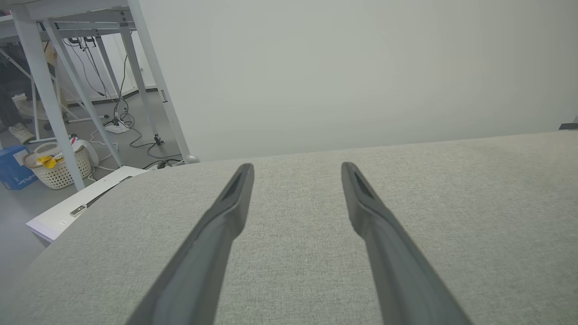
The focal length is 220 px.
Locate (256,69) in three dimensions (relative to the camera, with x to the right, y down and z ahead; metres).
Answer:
(-0.069, -0.187, 0.478)

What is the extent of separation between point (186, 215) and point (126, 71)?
9.541 feet

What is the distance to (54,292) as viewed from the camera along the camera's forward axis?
0.688 feet

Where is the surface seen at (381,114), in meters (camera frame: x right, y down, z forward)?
(0.230, -0.100, 0.540)

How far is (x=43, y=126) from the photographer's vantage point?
1757 millimetres

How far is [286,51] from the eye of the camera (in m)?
0.458

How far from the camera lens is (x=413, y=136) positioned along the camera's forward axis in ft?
1.889

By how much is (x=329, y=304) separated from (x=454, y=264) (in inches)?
4.71

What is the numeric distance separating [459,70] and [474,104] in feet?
0.365

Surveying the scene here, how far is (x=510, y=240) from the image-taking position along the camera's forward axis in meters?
0.205

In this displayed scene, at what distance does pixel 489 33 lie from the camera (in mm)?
467

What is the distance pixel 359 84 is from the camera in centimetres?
50.1

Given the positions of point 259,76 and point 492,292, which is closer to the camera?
point 492,292

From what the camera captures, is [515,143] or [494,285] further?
[515,143]

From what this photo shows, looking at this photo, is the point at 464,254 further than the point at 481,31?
No

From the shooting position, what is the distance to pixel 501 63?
502 mm

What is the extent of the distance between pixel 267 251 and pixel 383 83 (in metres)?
0.452

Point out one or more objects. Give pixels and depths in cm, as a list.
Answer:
- pale wall panel (361, 67): 48.3 cm
- basket (59, 167): 98.6 cm
